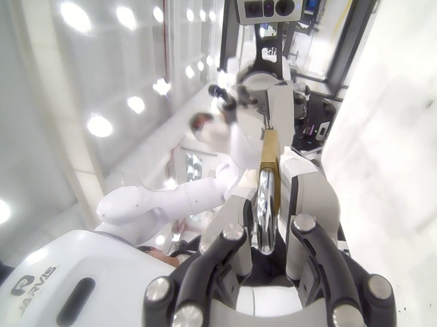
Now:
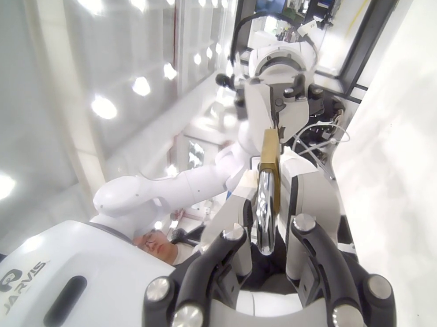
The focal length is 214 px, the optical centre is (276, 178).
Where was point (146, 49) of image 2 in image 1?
[138, 66]
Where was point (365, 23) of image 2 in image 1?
[347, 26]
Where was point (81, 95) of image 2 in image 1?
[76, 115]
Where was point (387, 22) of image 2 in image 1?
[367, 24]
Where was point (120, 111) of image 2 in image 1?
[116, 128]
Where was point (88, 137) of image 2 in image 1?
[85, 156]
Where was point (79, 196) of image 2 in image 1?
[79, 216]
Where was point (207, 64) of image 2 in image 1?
[199, 77]
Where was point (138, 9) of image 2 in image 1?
[127, 28]
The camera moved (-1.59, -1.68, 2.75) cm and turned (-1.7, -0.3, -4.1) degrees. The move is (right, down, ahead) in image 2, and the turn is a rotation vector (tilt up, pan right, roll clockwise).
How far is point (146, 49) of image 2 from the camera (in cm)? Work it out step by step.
In image 1: (138, 66)
Lens distortion: too large to triangulate
Depth by eye ≈ 405.4 cm
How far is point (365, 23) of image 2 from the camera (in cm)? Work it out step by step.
In image 1: (347, 26)
Lens distortion: too large to triangulate
Depth by eye ≈ 119.0 cm
